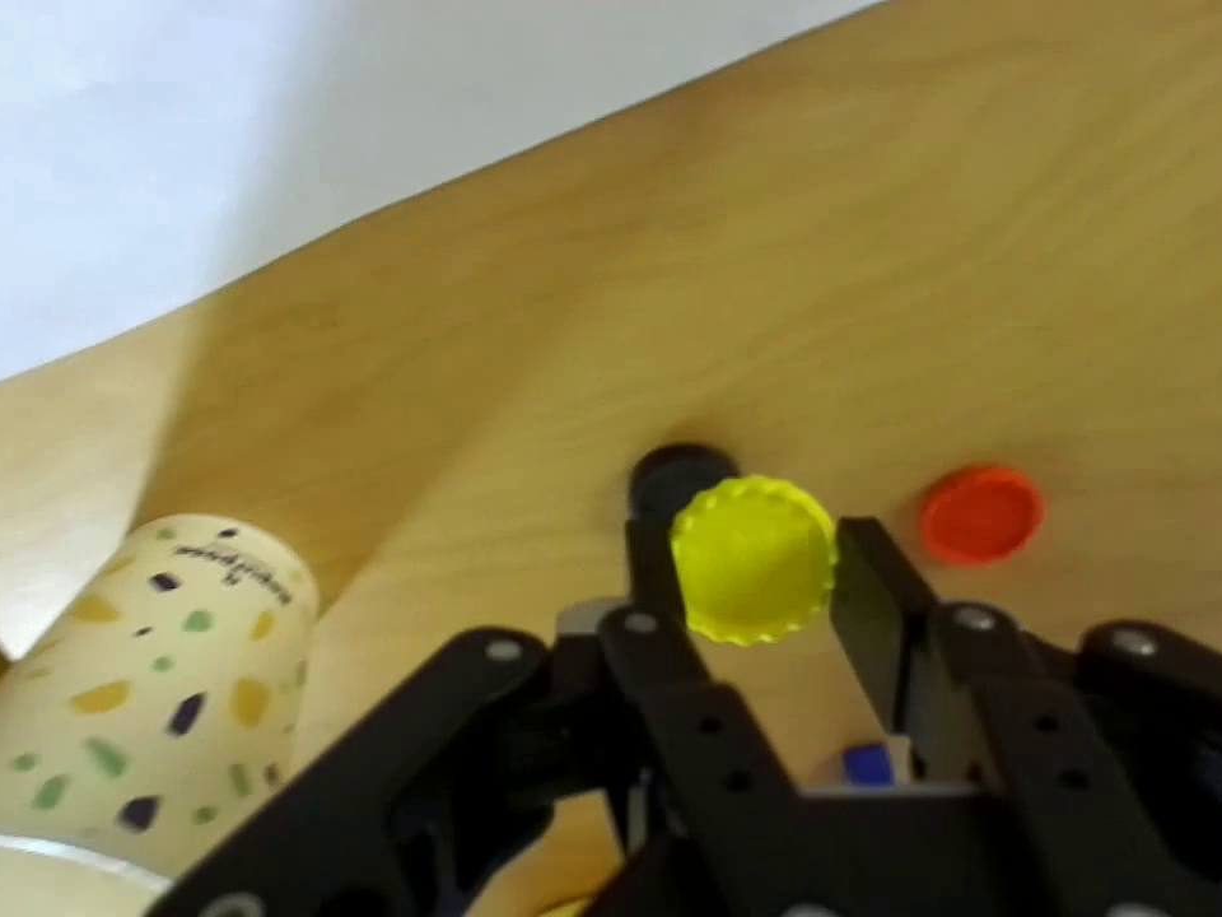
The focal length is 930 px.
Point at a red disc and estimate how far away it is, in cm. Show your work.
Location: (982, 515)
Edges: (920, 519), (1044, 511)
Apparent size = √((1044 − 920)² + (519 − 511)²) = 124 px
Real size ≈ 3.1 cm
Depth = focal length × real size / apparent size = 930 × 3.1 / 124 = 23.2 cm
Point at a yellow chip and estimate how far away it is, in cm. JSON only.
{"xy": [754, 559], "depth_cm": 16.6}
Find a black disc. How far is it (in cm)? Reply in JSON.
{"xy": [674, 478], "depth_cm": 23.9}
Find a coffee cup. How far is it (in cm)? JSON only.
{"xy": [139, 688], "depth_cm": 21.2}
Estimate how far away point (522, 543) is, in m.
0.265
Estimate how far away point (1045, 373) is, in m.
0.228
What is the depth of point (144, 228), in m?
0.212
